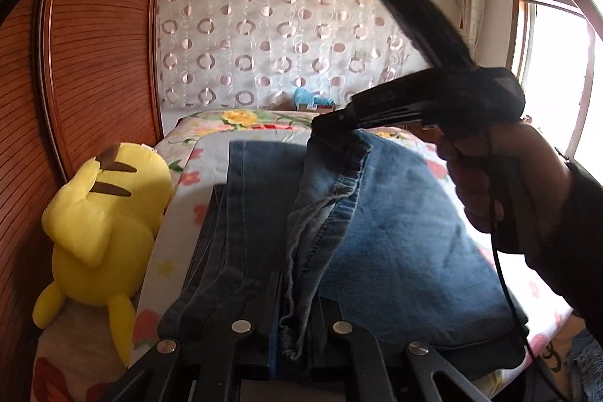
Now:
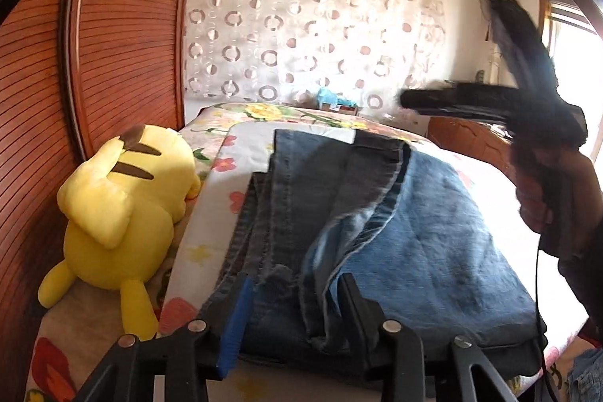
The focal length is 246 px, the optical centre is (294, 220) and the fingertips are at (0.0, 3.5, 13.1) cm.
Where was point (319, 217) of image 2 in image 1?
[275, 223]
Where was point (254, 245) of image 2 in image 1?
[212, 256]
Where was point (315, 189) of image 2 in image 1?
[271, 196]
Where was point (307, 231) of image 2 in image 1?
[262, 237]
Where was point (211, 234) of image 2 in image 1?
[176, 248]
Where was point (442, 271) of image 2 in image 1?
[408, 261]
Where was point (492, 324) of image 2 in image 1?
[464, 319]
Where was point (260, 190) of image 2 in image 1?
[219, 202]
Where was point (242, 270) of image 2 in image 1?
[202, 280]
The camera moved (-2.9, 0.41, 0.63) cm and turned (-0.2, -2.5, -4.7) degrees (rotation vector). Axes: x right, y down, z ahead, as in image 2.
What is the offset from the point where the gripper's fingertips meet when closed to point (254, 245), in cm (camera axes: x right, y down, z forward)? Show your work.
Match in image 1: (212, 256)
Lens distortion: too large to triangulate
Depth ≈ 18.2 cm
Right of the camera = (x - centre x) × depth / focal length = (254 - 294) × 18.2 / 246 = -3.0 cm
Down from the camera = (y - centre y) × depth / focal length = (245 - 220) × 18.2 / 246 = 1.8 cm
From the fingertips = (right, down, depth) - fingertips = (-3.0, 1.8, 18.2) - (0.0, 3.5, 13.1) = (-3.0, -1.7, 5.1) cm
Between the fingers? no
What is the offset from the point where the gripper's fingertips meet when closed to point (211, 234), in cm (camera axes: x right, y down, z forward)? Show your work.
Match in image 1: (176, 248)
Lens distortion: too large to triangulate
Depth ≈ 20.4 cm
Right of the camera ≈ -7.2 cm
Down from the camera ≈ 1.3 cm
From the fingertips = (right, down, depth) - fingertips = (-7.2, 1.3, 20.4) - (0.0, 3.5, 13.1) = (-7.2, -2.2, 7.3) cm
Between the fingers? no
